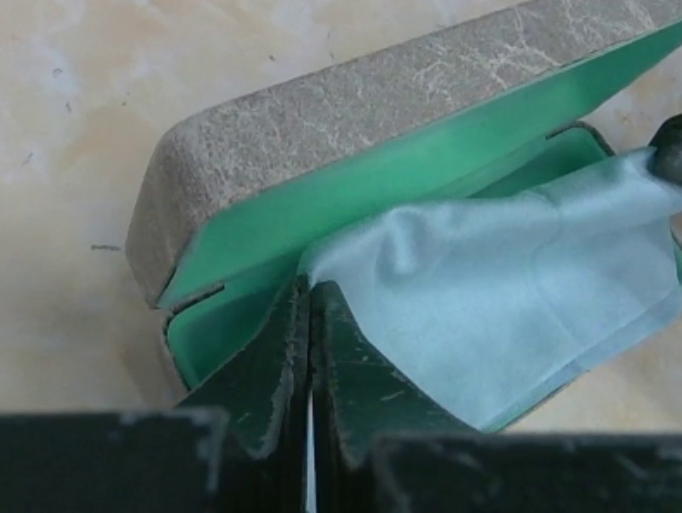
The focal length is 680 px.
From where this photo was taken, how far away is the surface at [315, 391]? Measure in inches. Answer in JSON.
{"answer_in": 3.7}
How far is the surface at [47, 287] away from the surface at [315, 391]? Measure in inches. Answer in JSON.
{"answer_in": 3.9}
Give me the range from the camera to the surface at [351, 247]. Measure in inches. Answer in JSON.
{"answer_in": 6.6}
